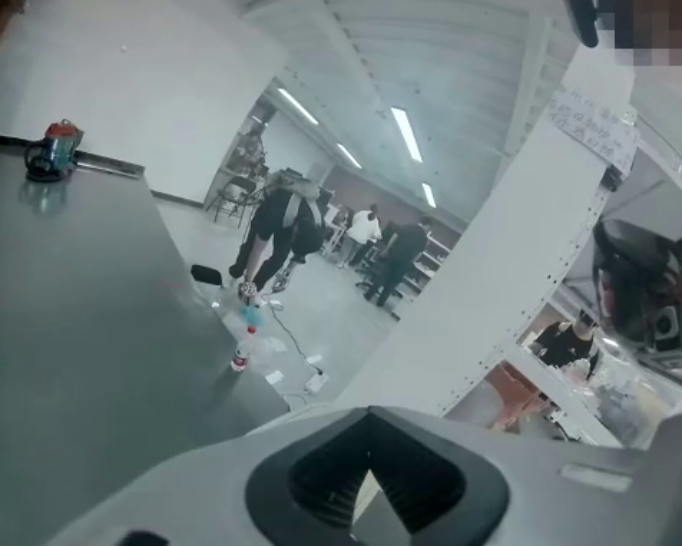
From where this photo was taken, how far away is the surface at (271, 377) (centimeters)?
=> Around 126.6 cm.
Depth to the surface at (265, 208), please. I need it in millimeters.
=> Around 1562 mm.
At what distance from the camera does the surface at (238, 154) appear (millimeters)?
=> Around 3724 mm.
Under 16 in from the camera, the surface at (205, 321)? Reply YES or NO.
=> NO.
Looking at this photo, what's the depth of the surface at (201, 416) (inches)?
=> Around 22.5 in.
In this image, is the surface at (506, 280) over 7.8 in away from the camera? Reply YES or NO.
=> YES.
